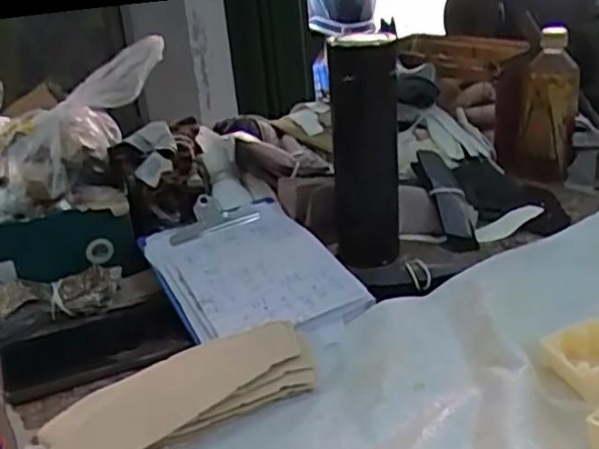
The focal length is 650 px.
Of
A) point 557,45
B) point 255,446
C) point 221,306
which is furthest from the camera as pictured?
point 557,45

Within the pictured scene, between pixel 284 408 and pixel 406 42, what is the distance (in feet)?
2.60

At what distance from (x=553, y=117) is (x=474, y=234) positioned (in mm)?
219

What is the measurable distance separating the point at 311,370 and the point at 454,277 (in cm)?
19.7

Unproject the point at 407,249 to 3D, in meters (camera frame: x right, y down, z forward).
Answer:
(0.117, 0.027, 0.701)

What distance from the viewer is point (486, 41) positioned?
1013 mm

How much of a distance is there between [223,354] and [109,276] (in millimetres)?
168

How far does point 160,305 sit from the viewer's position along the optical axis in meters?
0.62

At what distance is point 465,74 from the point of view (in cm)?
89.1

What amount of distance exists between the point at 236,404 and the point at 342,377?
0.273ft

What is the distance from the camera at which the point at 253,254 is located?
60.6 cm

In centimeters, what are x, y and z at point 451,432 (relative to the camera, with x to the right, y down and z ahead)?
(10.2, 14.0, 43.7)

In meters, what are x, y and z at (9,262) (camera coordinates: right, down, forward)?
(-0.259, 0.034, 0.597)

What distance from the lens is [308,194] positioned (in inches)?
27.24

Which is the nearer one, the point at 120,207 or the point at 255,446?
the point at 255,446

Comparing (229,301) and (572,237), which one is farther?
(572,237)

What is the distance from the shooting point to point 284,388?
477mm

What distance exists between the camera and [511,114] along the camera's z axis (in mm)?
865

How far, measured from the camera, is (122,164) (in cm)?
69.0

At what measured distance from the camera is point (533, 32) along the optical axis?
86.9 cm

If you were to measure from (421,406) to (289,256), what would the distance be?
0.20 m

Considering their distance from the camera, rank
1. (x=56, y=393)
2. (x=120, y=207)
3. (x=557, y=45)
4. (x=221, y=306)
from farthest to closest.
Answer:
(x=557, y=45) → (x=120, y=207) → (x=221, y=306) → (x=56, y=393)

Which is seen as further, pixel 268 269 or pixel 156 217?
pixel 156 217
